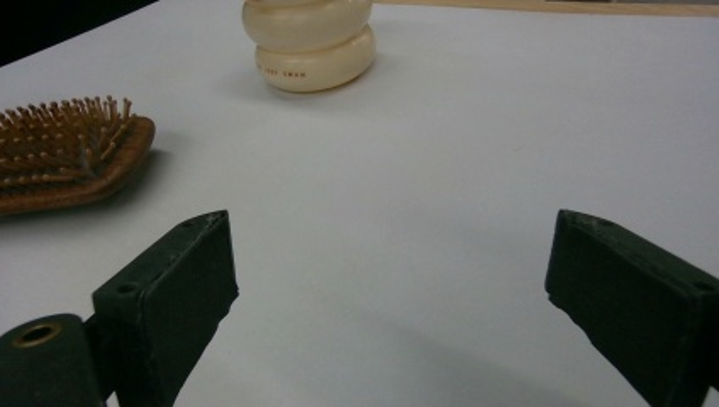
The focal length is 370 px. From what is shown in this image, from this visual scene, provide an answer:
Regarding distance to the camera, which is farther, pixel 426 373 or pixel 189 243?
pixel 426 373

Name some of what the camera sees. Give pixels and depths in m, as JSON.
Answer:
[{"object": "hairbrush", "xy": [68, 160], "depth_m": 0.220}]

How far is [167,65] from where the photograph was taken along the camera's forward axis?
39.0cm

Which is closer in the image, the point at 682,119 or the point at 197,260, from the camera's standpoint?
the point at 197,260

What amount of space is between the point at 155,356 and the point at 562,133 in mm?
239

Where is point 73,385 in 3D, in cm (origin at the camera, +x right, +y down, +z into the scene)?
(-4.0, 2.5, 5.1)

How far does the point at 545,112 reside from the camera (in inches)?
9.54

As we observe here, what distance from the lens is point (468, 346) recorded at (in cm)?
14.1

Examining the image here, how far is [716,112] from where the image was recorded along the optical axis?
220 millimetres

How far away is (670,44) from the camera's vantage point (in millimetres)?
284

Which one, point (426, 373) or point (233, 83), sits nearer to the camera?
point (426, 373)

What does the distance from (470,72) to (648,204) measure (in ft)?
0.541

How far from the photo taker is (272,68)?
0.290 m

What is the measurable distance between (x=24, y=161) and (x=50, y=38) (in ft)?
4.242

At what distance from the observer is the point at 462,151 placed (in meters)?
0.225

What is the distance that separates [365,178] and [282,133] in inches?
3.32

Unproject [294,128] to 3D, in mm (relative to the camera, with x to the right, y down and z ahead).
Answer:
(-46, -56, 269)

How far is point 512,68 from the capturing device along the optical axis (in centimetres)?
28.9
